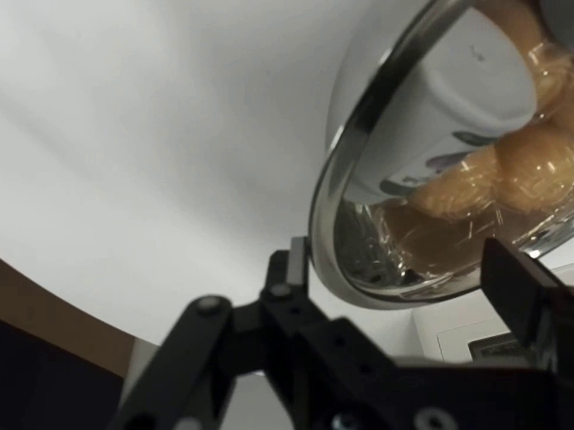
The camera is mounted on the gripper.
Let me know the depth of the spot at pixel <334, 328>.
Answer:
3.9 inches
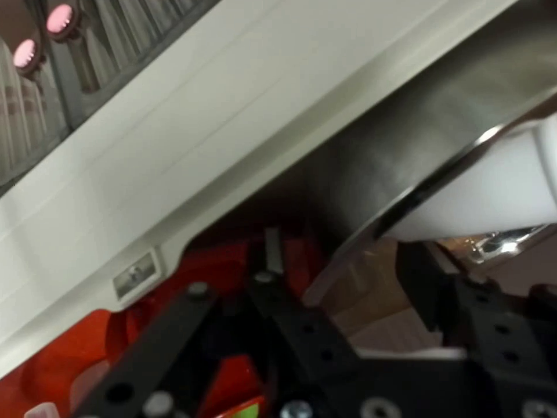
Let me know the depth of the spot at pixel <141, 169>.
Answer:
6.0 inches
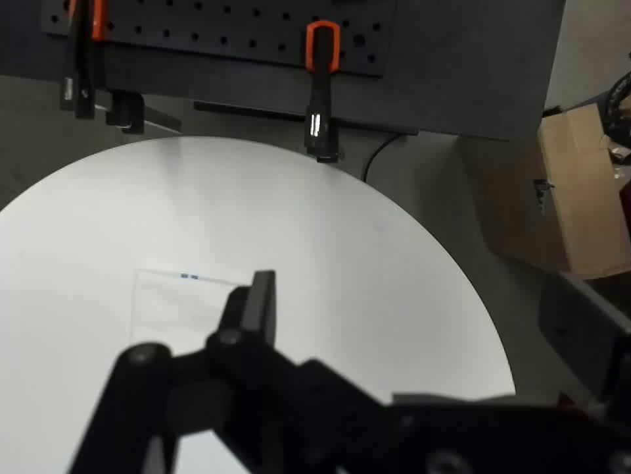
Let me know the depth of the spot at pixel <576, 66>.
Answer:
49.4 inches
